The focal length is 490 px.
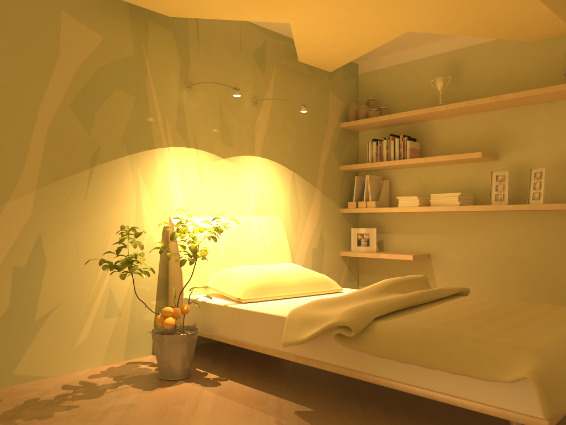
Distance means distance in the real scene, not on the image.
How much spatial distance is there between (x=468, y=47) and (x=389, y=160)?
112cm

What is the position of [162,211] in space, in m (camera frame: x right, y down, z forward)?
(-0.79, -0.01, 3.22)

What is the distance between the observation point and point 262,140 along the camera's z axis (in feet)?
12.7

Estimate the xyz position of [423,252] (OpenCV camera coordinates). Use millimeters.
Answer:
(1233, 348, 4314)

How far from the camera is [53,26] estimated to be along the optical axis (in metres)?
2.74

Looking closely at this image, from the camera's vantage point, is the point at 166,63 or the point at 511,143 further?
the point at 511,143

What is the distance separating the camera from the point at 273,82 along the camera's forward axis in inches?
157

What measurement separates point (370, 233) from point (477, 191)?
0.99m

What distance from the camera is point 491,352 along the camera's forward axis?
1.71m

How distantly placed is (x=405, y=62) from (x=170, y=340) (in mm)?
3241

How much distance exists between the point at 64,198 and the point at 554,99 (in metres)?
3.37

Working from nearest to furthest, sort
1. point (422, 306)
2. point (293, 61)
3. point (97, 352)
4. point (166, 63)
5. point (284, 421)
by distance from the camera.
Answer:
point (284, 421) → point (422, 306) → point (97, 352) → point (166, 63) → point (293, 61)

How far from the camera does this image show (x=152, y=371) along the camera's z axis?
2804 mm

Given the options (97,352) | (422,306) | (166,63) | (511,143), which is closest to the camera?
(422,306)

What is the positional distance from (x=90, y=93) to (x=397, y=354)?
2234 mm

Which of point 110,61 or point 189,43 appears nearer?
point 110,61

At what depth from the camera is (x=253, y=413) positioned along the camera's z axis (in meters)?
2.19

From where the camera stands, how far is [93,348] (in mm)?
2877

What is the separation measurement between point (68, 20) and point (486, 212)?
3.26m

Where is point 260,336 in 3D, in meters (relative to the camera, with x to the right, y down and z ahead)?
(-0.12, 0.65, 2.57)

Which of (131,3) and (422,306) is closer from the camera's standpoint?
(422,306)

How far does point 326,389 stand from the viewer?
8.20ft

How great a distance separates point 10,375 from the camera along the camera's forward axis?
101 inches
